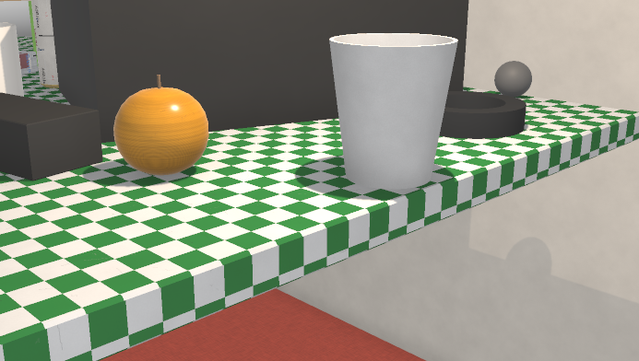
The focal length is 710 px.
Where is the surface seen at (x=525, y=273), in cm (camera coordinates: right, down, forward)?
(37.4, 17.0, 130.5)

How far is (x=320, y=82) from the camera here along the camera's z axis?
717 millimetres

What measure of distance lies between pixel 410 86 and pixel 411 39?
0.271 feet

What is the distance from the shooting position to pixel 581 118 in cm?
74.1

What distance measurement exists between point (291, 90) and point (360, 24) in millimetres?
98

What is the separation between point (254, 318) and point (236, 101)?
1091mm

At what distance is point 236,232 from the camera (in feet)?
1.402

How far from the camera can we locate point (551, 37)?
117.4 centimetres

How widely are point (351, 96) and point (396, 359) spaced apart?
1.131 m

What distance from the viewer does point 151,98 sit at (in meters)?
0.511

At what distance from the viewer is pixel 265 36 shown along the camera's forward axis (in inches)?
26.64

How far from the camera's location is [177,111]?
1.670 ft

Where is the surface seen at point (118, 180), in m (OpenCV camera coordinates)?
(-0.150, 0.000, 0.525)

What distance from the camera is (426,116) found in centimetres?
49.4

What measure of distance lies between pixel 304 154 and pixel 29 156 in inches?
8.62

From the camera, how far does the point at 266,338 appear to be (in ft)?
5.256

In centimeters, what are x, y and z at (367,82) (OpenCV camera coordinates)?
(3.2, -6.7, 48.2)
